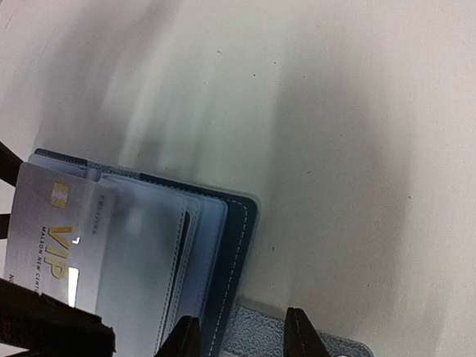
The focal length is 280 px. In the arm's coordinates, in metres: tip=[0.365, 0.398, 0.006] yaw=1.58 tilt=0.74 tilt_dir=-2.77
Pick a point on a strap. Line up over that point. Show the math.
Strap: at (258, 336)
Going straight down, the gripper lands at: (242, 320)
Gap right in the picture ≈ 0.006 m
Gap up in the picture ≈ -0.007 m
Picture right, in the arm's axes = (cos(yaw), sin(yaw)) = (cos(1.58), sin(1.58)) = (-0.009, 1.000)
Picture up, in the arm's axes = (-sin(yaw), cos(yaw)) = (-1.000, -0.009)
Move = gap right × picture right + gap up × picture up = 0.006 × (-0.009, 1.000) + (-0.007) × (-1.000, -0.009) = (0.007, 0.006) m
New position = tip + move = (0.365, 0.398) + (0.007, 0.006) = (0.372, 0.404) m
Length of the move = √(0.007² + 0.006²) = 0.009 m
Lined up already (within 0.02 m)? 0.009 < 0.02, so yes
